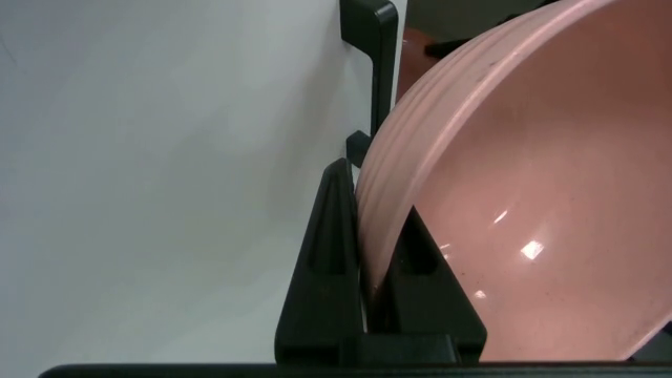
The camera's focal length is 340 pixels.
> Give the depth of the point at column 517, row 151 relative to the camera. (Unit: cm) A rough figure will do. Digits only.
15
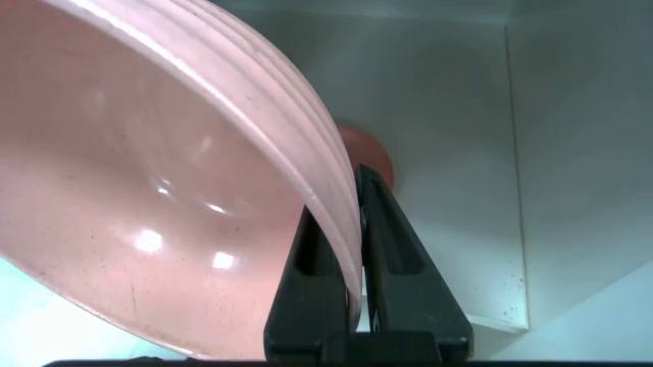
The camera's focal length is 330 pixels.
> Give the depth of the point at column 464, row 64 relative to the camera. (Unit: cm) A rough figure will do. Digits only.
45
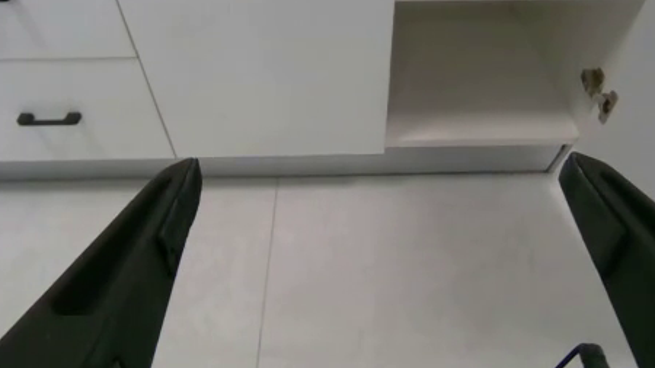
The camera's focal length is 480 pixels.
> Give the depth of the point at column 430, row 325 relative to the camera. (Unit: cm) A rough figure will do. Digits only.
76
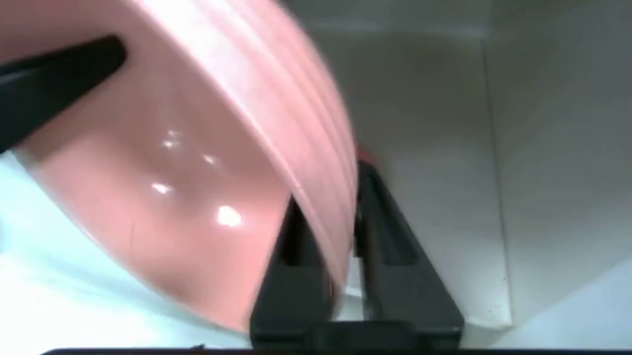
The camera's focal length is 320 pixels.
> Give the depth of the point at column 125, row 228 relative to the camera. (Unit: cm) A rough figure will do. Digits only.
16
